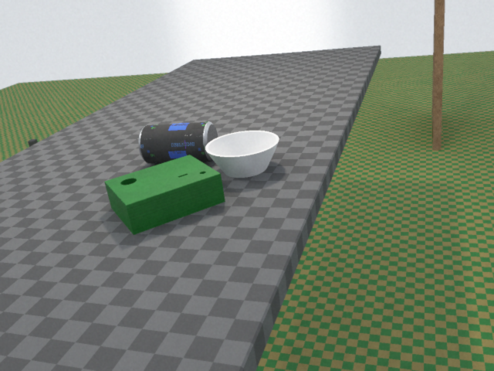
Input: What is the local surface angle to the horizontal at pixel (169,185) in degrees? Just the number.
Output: 0
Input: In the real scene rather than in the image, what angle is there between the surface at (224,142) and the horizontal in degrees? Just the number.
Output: 65
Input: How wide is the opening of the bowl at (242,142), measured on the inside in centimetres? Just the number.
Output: 10.7
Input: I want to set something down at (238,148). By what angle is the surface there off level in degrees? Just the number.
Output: 61
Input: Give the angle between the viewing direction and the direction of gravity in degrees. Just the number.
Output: 66
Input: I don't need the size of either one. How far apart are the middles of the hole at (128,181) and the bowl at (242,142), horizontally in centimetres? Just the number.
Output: 18.7
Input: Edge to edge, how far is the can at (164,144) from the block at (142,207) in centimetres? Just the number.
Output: 4.9
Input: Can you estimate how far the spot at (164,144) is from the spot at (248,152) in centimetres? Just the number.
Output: 13.9
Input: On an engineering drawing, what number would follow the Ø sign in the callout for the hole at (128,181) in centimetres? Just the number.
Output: 2.2
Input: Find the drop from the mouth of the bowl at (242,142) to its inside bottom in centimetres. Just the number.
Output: 4.0
